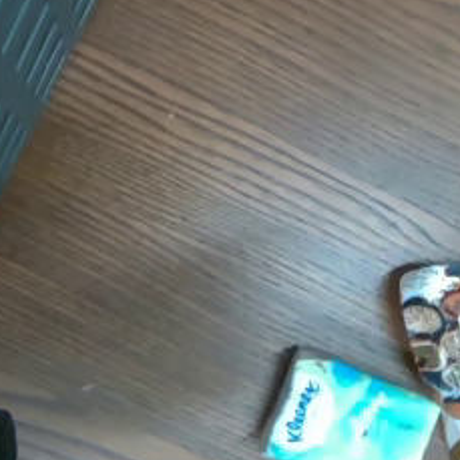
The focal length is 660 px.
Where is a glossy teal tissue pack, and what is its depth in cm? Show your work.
Pixel: (350, 424)
Edges: (279, 400), (423, 452)
Apparent size = √((423 − 279)² + (452 − 400)²) = 153 px
Real size ≈ 7.7 cm
Depth = focal length × real size / apparent size = 660 × 7.7 / 153 = 33.2 cm
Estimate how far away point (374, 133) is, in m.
0.353
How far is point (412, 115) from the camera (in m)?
0.357
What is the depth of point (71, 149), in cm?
32.6
